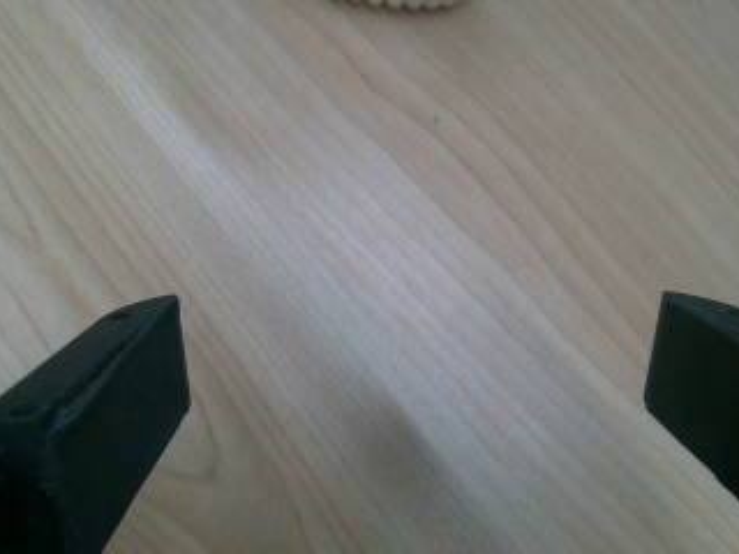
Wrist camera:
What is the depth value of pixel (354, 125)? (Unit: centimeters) 15.7 centimeters
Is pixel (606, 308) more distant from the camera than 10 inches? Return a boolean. false
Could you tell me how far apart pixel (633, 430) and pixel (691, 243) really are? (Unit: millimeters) 82 millimeters
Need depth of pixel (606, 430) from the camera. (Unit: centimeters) 15.0 centimeters
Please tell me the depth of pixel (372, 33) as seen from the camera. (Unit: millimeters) 173 millimeters
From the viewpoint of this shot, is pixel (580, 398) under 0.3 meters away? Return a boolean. true
